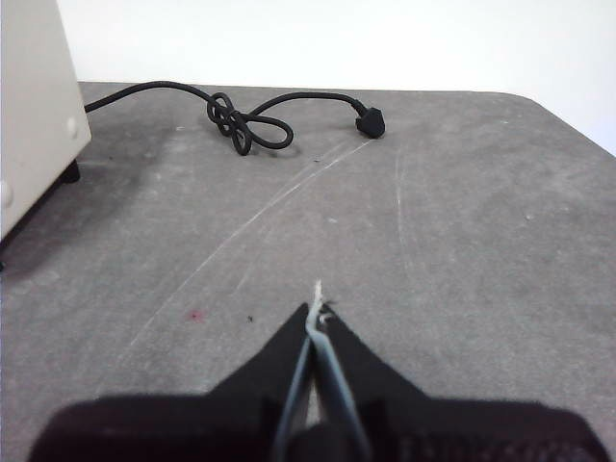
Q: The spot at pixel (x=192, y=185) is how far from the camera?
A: 41.6 centimeters
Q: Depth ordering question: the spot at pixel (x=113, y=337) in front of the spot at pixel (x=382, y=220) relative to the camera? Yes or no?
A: yes
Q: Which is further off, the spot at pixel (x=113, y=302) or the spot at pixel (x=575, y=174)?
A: the spot at pixel (x=575, y=174)
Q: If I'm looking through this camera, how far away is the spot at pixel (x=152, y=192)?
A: 40.0 centimeters
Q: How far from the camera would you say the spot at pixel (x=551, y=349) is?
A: 26.5 centimeters
